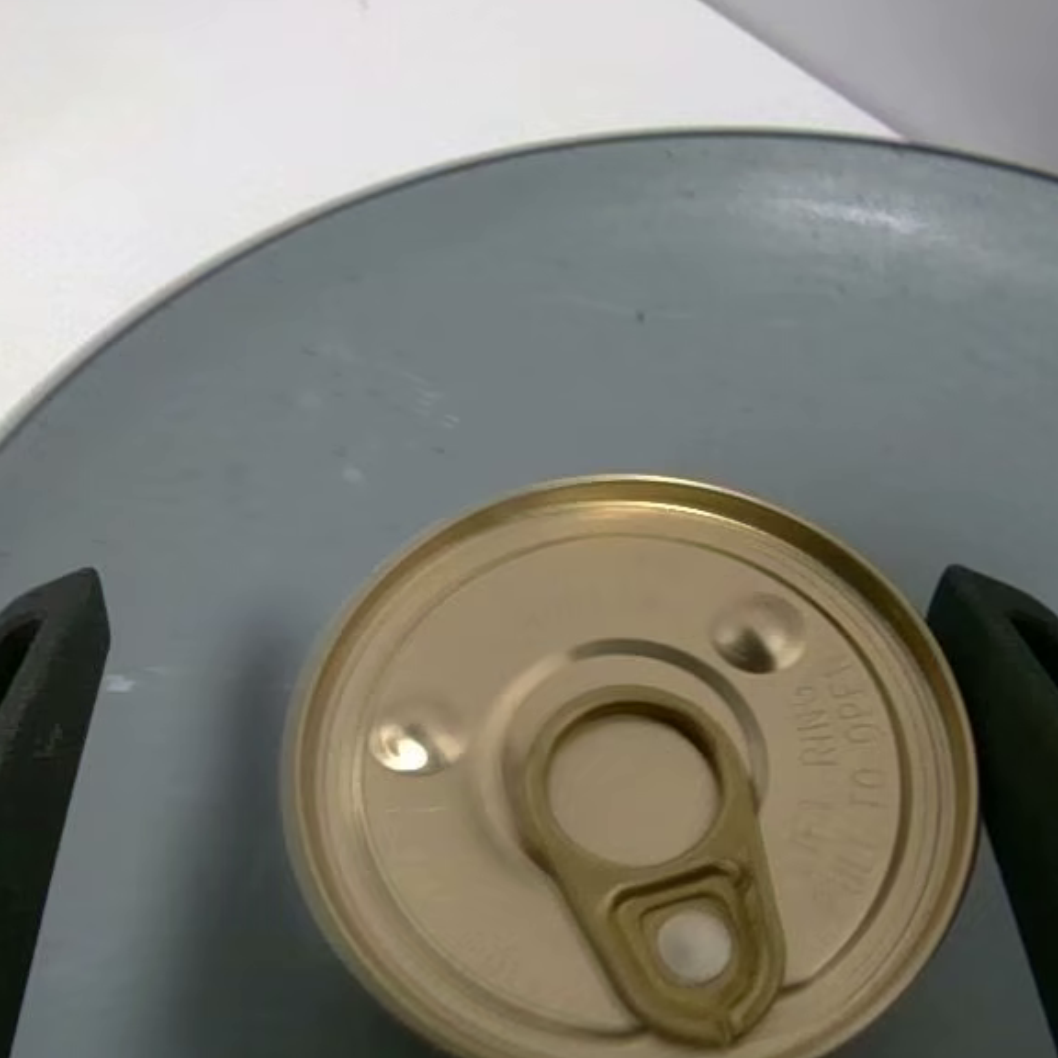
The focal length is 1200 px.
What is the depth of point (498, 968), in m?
0.100
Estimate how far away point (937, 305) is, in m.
0.200
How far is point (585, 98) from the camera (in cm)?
26.5
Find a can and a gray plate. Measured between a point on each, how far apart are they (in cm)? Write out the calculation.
Can: pixel (632, 781), depth ~ 10.7 cm
Gray plate: pixel (893, 335), depth ~ 20.1 cm
Gap across the image ~ 9.0 cm
Depth gap = 20.1 - 10.7 = 9.4 cm
Distance = sqrt(gap across the image**2 + depth gap**2) = sqrt(9.0**2 + 9.4**2) = 13.0 cm
